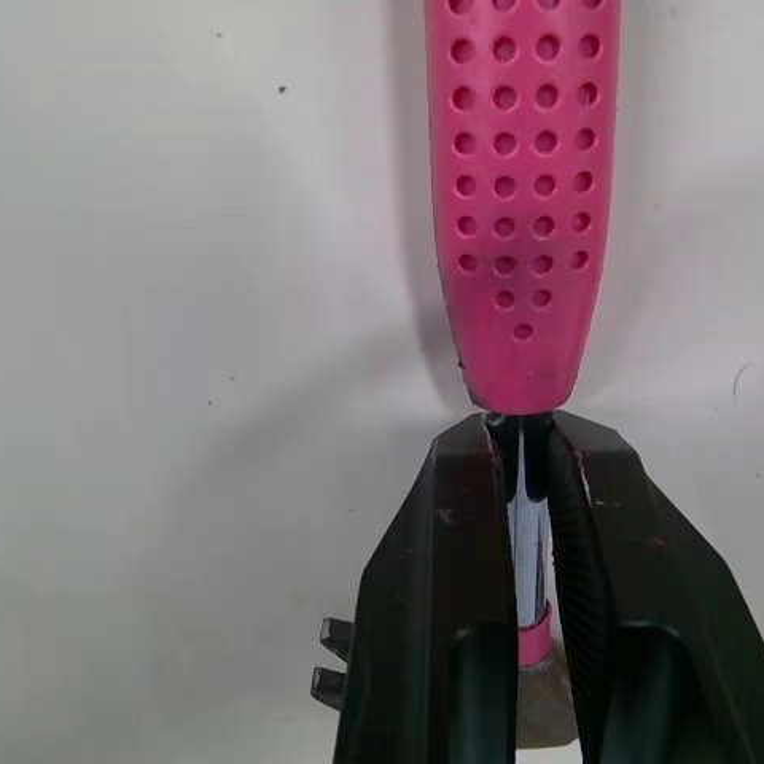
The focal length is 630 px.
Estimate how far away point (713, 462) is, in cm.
10.7
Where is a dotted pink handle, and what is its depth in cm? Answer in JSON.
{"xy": [521, 70], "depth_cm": 6.9}
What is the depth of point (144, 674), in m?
0.128
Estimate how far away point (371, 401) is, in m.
0.104
